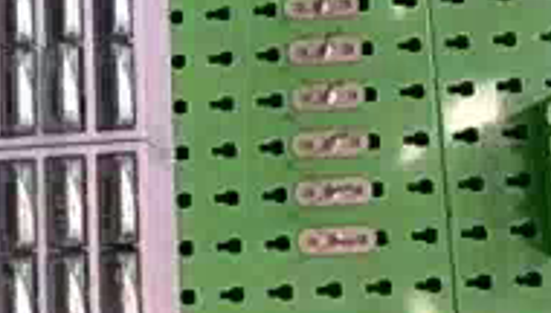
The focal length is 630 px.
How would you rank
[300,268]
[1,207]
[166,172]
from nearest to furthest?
1. [1,207]
2. [166,172]
3. [300,268]

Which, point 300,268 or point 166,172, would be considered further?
point 300,268

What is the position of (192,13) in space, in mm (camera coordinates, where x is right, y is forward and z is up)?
(-91, 673, 156)

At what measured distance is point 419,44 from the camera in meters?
0.674

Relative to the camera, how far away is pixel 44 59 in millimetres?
510

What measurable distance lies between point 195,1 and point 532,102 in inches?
14.48

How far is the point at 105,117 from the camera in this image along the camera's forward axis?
0.508 m

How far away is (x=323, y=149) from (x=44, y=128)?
0.925 feet

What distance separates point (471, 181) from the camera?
657 mm

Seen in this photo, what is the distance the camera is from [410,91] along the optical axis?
2.203 feet

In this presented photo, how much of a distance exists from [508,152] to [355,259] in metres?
0.192

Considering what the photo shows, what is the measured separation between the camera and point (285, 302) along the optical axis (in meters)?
0.638

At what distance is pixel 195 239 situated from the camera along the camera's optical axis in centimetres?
64.5

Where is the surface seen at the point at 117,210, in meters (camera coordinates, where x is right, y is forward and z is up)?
(-0.127, 0.494, -0.043)

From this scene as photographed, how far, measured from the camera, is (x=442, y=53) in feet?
2.191

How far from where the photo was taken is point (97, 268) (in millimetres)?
491

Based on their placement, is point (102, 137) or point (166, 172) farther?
point (166, 172)

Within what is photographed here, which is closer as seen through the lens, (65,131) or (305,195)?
(65,131)

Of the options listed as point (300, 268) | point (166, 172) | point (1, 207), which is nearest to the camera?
point (1, 207)

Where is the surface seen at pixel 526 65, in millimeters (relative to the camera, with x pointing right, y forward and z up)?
(258, 666, 95)

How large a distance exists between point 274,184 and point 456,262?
200 millimetres

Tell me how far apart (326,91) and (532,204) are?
0.237m

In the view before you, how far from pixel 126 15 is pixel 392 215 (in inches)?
13.00
